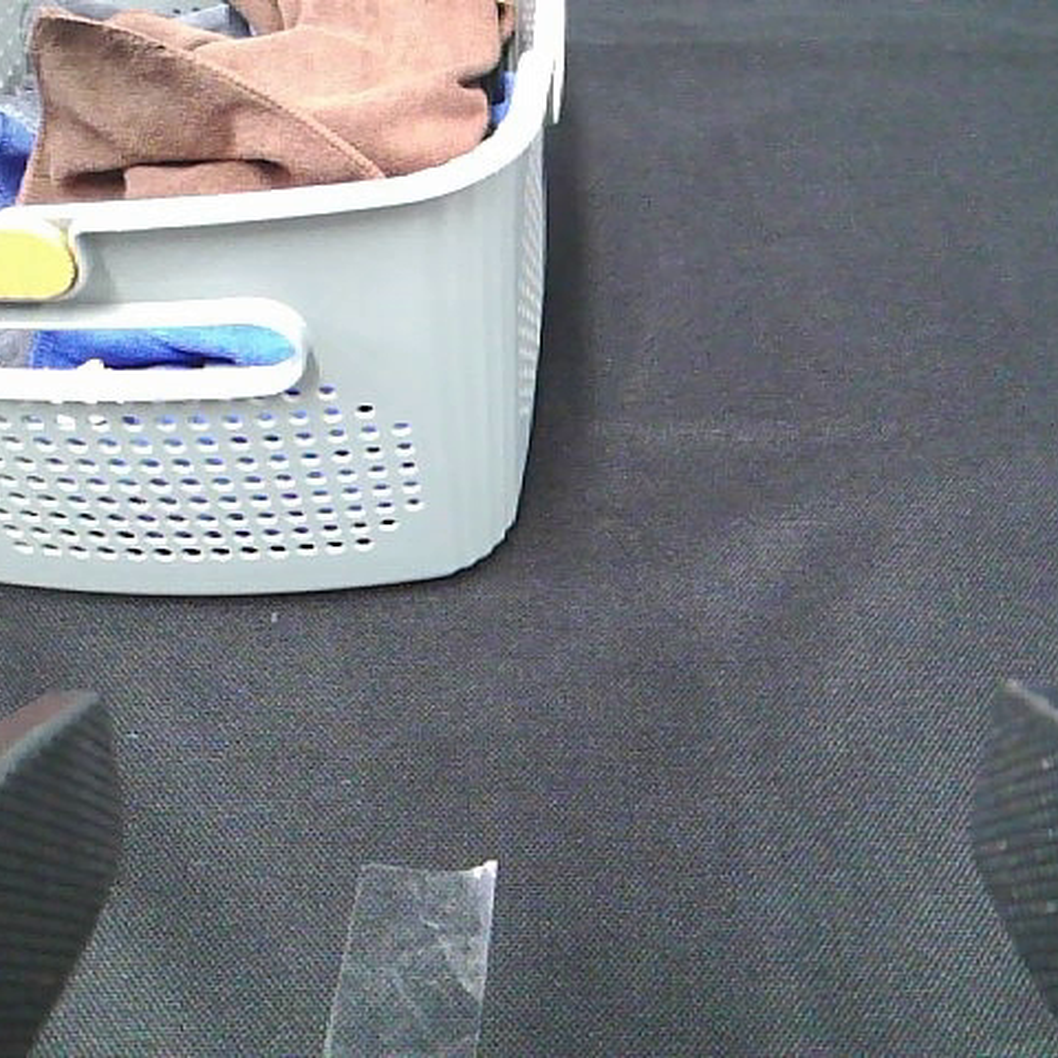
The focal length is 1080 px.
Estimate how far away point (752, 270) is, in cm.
54.7
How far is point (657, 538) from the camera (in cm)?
44.0
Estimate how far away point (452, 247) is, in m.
0.296
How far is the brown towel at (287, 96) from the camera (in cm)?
45.9
